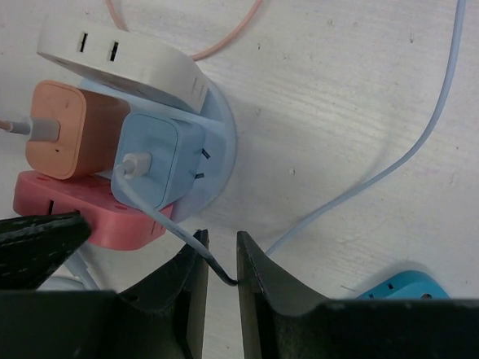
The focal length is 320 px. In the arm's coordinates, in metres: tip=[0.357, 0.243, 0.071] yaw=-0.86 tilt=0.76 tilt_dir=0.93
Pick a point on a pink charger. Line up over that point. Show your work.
Pink charger: pixel (121, 227)
Going straight down, the gripper lands at: (242, 216)
Offset right in the image ≈ -0.039 m
Offset up in the image ≈ 0.008 m (measured in the arm's xy plane; from this camera angle, the point appears below the landing spot)
Image right, in the arm's axes = (cos(yaw), sin(yaw)) = (cos(-0.86), sin(-0.86)) = (0.652, -0.758)
Image up, in the arm's axes = (-sin(yaw), cos(yaw)) = (0.758, 0.652)
Move = offset right × image right + offset up × image up = -0.039 × (0.652, -0.758) + 0.008 × (0.758, 0.652) = (-0.019, 0.035) m
Target = tip + move = (0.357, 0.243) + (-0.019, 0.035) = (0.338, 0.278) m
Distance to move = √((-0.019)² + 0.035²) = 0.040 m
Already lined up (within 0.02 m)? 0.040 ≥ 0.02, so no
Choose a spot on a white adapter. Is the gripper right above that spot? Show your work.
White adapter: pixel (130, 63)
Going straight down, the gripper lands at: (242, 216)
Offset right in the image ≈ -0.028 m
Offset up in the image ≈ 0.072 m
Image right, in the arm's axes = (cos(yaw), sin(yaw)) = (cos(-0.86), sin(-0.86)) = (0.652, -0.758)
Image up, in the arm's axes = (-sin(yaw), cos(yaw)) = (0.758, 0.652)
Move = offset right × image right + offset up × image up = -0.028 × (0.652, -0.758) + 0.072 × (0.758, 0.652) = (0.036, 0.068) m
Target = tip + move = (0.357, 0.243) + (0.036, 0.068) = (0.393, 0.311) m
Distance to move = √(0.036² + 0.068²) = 0.077 m
Lined up (within 0.02 m)? 0.077 ≥ 0.02, so no
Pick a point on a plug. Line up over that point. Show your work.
Plug: pixel (90, 117)
Going straight down, the gripper lands at: (242, 216)
Offset right in the image ≈ -0.058 m
Offset up in the image ≈ 0.055 m
Image right, in the arm's axes = (cos(yaw), sin(yaw)) = (cos(-0.86), sin(-0.86)) = (0.652, -0.758)
Image up, in the arm's axes = (-sin(yaw), cos(yaw)) = (0.758, 0.652)
Move = offset right × image right + offset up × image up = -0.058 × (0.652, -0.758) + 0.055 × (0.758, 0.652) = (0.004, 0.080) m
Target = tip + move = (0.357, 0.243) + (0.004, 0.080) = (0.361, 0.323) m
Distance to move = √(0.004² + 0.080²) = 0.080 m
Already lined up (within 0.02 m)? 0.080 ≥ 0.02, so no
